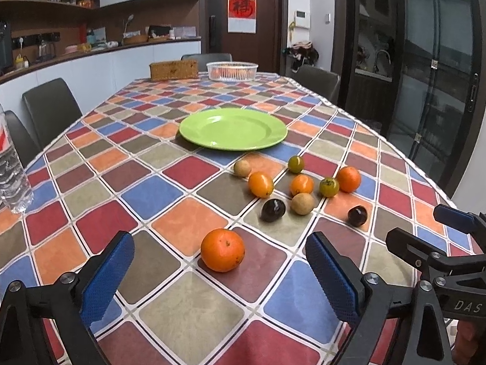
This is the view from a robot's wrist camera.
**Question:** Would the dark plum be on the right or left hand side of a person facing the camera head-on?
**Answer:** left

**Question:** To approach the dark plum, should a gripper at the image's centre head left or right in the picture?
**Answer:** right

